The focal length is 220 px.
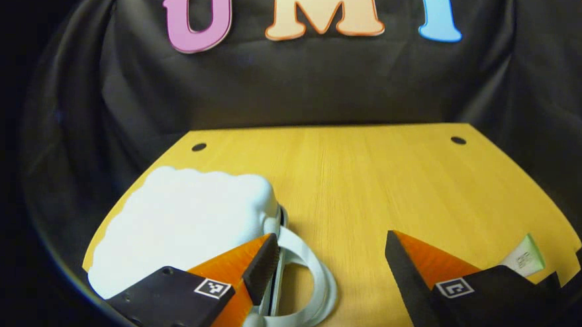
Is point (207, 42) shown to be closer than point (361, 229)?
No

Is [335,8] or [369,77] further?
[369,77]

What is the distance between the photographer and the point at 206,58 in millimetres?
573

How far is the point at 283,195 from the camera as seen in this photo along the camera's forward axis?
16.93 inches

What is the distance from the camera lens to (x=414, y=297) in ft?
0.236

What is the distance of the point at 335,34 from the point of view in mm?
479

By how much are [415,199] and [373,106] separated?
1.284ft

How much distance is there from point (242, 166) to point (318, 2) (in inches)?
21.66

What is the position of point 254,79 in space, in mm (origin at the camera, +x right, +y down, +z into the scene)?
(-124, -291, 609)

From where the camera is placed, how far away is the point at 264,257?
4.92 inches

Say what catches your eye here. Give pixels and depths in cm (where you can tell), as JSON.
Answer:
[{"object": "wooden table", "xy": [366, 184], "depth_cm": 41.9}, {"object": "small white suitcase", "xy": [181, 225]}, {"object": "white loop handle", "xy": [307, 297]}]

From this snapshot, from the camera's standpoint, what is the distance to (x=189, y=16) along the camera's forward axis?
0.468m

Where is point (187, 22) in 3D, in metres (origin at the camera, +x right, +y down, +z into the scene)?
(-0.375, -0.498, 0.483)

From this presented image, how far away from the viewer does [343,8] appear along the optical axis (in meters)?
0.422

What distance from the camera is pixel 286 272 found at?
0.275m

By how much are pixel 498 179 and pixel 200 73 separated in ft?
3.120

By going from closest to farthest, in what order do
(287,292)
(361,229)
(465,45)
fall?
(287,292) < (361,229) < (465,45)

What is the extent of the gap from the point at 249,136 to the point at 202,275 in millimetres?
624
